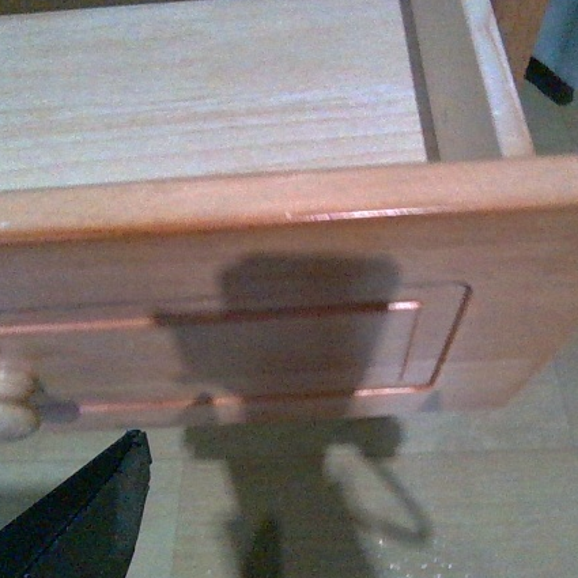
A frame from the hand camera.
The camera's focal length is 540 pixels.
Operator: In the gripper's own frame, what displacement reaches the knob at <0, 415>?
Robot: left by 10.7 cm, down by 3.6 cm, forward by 5.4 cm
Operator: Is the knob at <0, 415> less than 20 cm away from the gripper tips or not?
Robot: yes
